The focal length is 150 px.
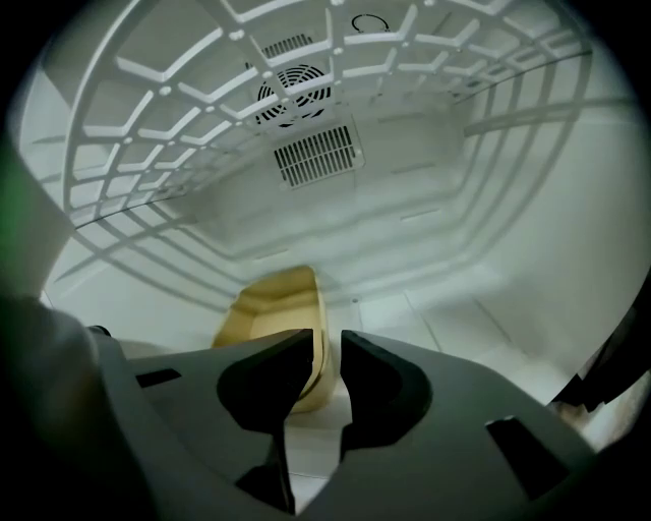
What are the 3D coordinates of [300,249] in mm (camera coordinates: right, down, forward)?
(-36, -9, 211)

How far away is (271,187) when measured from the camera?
177mm

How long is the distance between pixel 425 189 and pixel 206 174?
0.951 feet

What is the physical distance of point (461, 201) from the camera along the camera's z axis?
0.16 m

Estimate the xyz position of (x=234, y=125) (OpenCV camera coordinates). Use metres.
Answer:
(-0.065, -0.092, 0.079)

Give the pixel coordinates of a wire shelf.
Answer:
[203, 111]

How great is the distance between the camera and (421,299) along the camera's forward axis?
166mm

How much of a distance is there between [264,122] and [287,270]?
19.5 cm

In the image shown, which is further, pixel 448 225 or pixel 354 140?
pixel 448 225

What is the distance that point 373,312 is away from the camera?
0.17 metres

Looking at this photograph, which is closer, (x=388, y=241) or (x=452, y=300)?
(x=452, y=300)

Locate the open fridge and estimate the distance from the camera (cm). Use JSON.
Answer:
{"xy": [459, 304], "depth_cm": 13.8}

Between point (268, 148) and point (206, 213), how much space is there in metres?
0.13

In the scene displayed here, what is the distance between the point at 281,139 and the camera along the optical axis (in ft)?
0.49

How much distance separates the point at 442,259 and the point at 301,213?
21.0cm

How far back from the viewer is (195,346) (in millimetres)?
131

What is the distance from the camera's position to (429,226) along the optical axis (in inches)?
7.16

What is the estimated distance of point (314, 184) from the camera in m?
0.17
